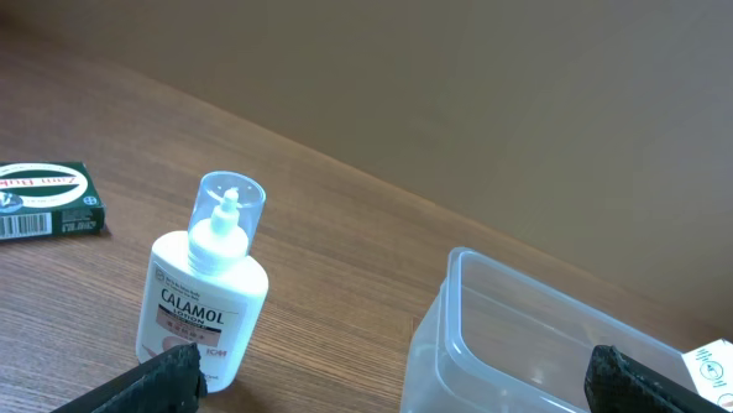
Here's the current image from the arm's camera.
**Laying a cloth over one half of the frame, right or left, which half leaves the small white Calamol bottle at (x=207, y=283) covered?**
left

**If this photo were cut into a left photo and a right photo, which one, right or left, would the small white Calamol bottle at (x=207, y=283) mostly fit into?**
left

